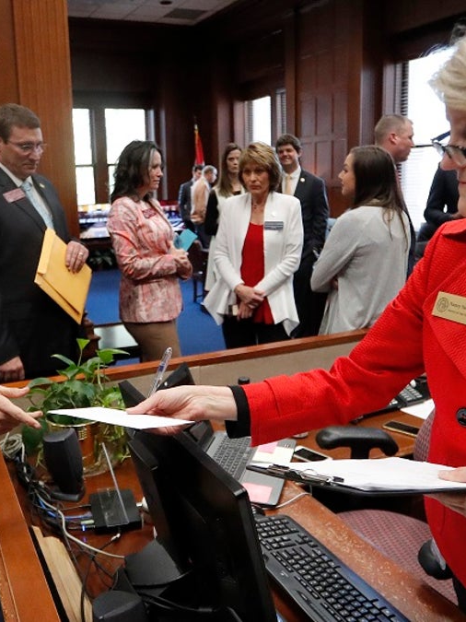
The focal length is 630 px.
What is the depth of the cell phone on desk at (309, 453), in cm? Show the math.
Edges: (296, 448), (330, 458)
True span ≈ 10.9 cm
Span in the image = sqrt((330 - 296)^2 + (458 - 448)^2) = 35 px
Distance from the camera = focal length * true span / span in the image = 630 * 10.9 / 35 = 196.2 cm
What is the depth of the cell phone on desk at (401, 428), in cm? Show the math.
Edges: (383, 423), (418, 432)
True span ≈ 12.3 cm
Span in the image = sqrt((418 - 383)^2 + (432 - 423)^2) = 36 px
Distance from the camera = focal length * true span / span in the image = 630 * 12.3 / 36 = 215.2 cm
